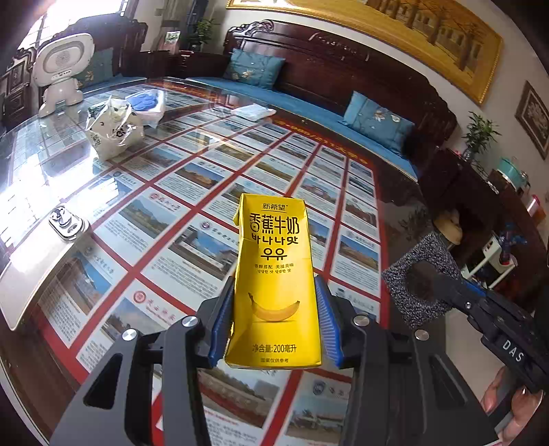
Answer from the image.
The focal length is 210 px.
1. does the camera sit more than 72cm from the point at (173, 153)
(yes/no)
no
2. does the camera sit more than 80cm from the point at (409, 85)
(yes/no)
yes
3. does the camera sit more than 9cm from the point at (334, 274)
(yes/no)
yes
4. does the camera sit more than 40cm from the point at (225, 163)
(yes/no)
no
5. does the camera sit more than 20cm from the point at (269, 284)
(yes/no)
no
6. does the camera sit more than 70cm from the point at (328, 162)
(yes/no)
no
